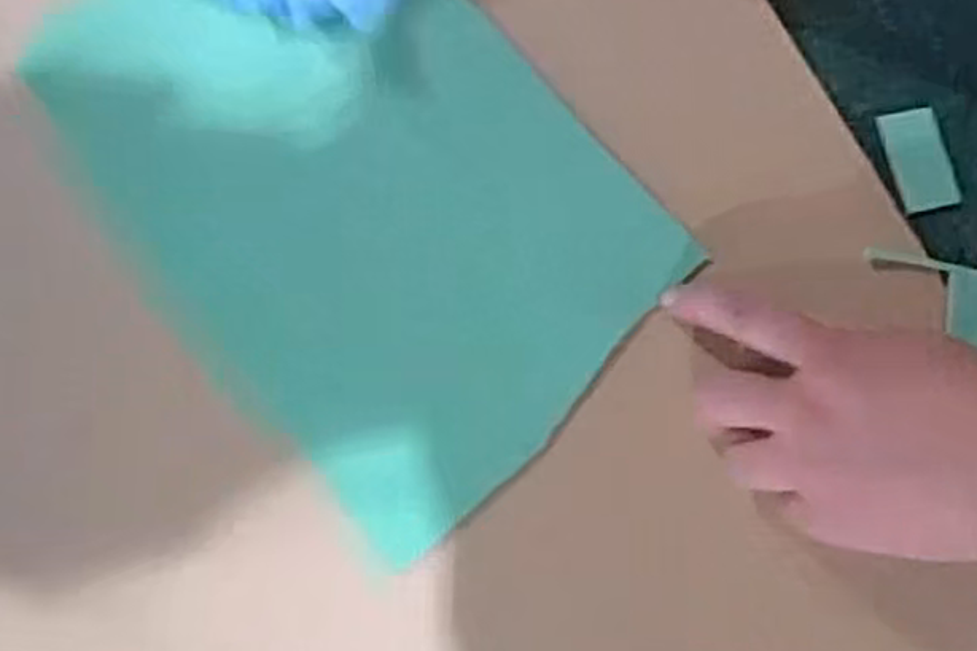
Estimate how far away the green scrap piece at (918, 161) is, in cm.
46.2
